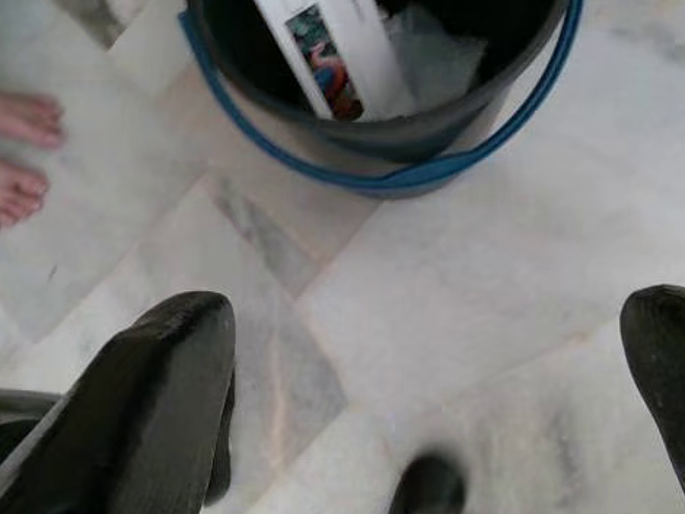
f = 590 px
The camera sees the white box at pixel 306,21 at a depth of 525 mm.
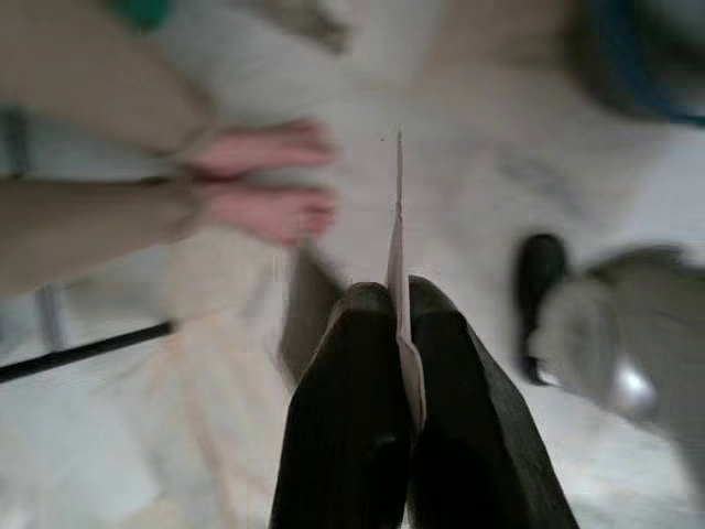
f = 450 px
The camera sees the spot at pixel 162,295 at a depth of 780 mm.
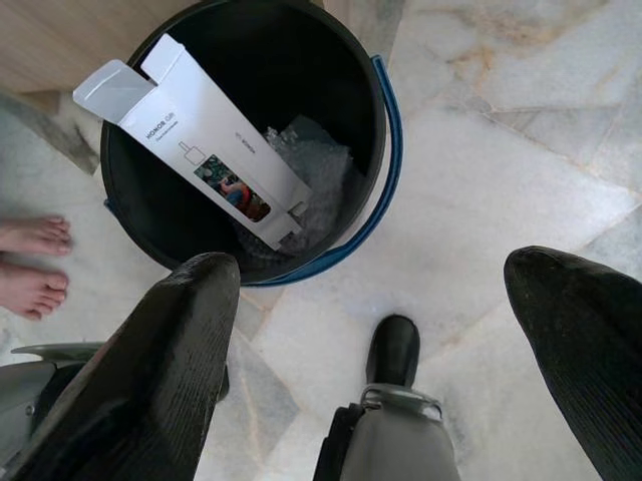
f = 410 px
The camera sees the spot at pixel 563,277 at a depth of 78 mm.
